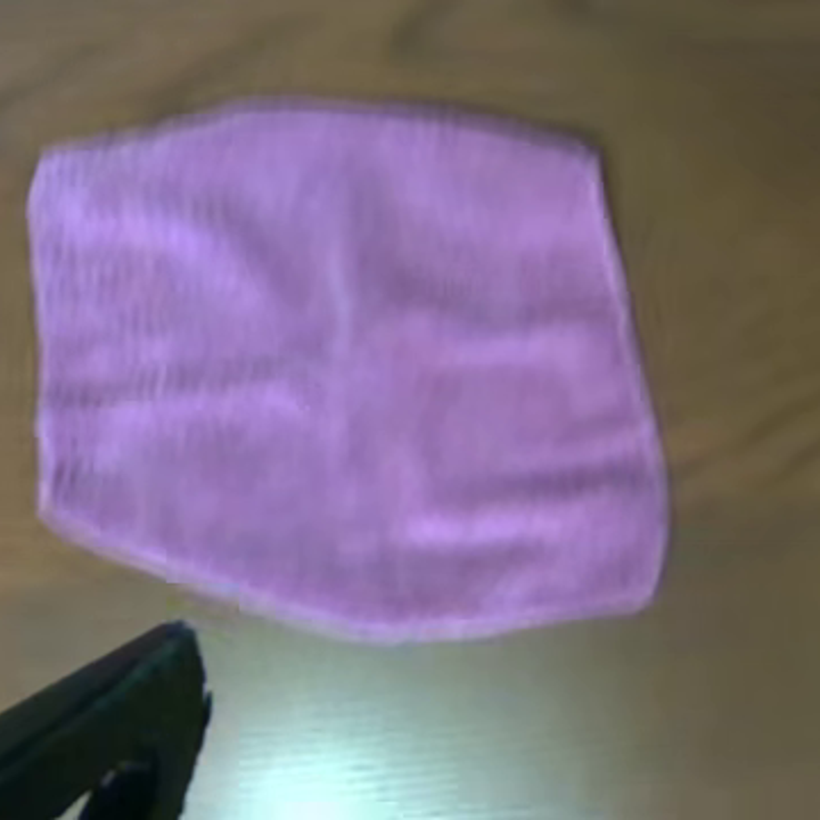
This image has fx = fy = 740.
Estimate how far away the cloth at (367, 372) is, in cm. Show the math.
True size ≈ 31.1 cm
Endpoints: (39, 386), (639, 361)
Apparent size = √((639 - 39)² + (386 - 361)²) = 601 px
Depth = focal length · true size / apparent size = 740 · 31.1 / 601 = 38.3 cm
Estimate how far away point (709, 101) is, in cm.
37.6
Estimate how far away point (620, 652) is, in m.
0.355
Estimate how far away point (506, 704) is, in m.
0.356
